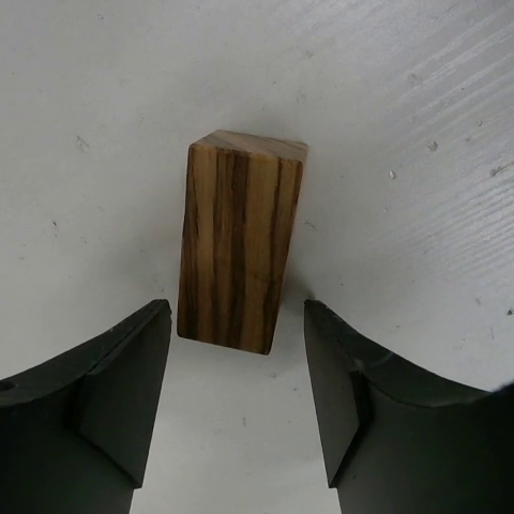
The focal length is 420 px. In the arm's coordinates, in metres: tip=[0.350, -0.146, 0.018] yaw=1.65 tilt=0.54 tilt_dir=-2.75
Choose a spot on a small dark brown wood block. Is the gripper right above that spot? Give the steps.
Small dark brown wood block: at (243, 177)
Spot straight below the gripper: (233, 308)
Gap right in the image ≈ 0.010 m
Gap up in the image ≈ 0.051 m
Image right, in the arm's axes = (cos(yaw), sin(yaw)) = (cos(1.65), sin(1.65)) = (-0.079, 0.997)
Image up, in the arm's axes = (-sin(yaw), cos(yaw)) = (-0.997, -0.079)
Move = gap right · image right + gap up · image up = 0.010 · (-0.079, 0.997) + 0.051 · (-0.997, -0.079) = (-0.052, 0.006) m
Goal = tip + move = (0.350, -0.146) + (-0.052, 0.006) = (0.298, -0.140) m
Length of the move = √((-0.052)² + 0.006²) = 0.052 m
Lined up (within 0.02 m)? 0.052 ≥ 0.02, so no
